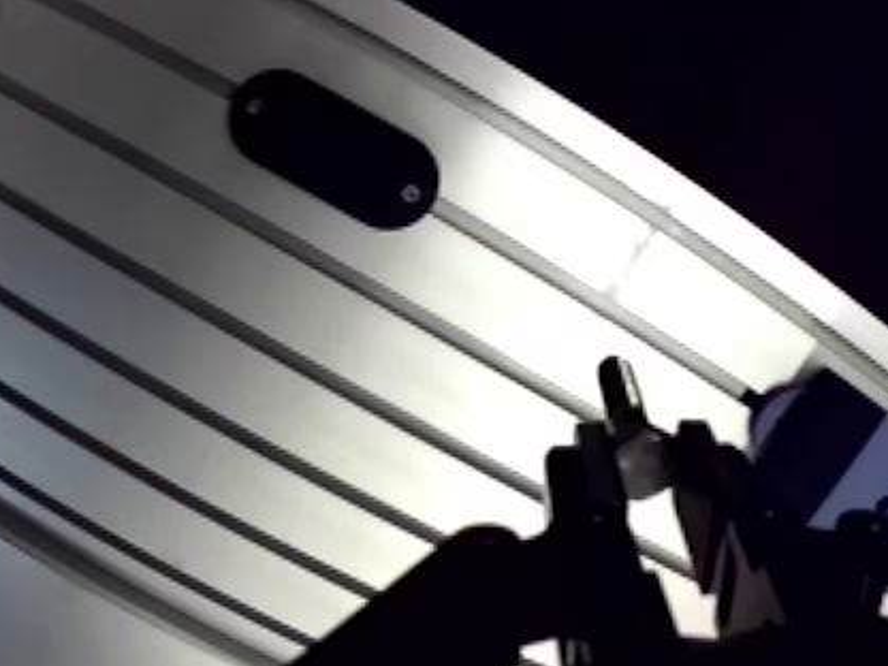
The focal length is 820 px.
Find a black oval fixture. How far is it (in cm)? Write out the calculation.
Pixel: (306, 135)
Edges: (310, 191), (356, 107)
Size in pixels = √((356 - 310)² + (191 - 107)²) = 96 px
Real size ≈ 4.3 cm
Distance from the camera = focal length · real size / size in pixels = 820 · 4.3 / 96 = 36.7 cm
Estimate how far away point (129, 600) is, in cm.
42.3
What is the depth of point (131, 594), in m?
0.426
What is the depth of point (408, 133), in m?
0.360
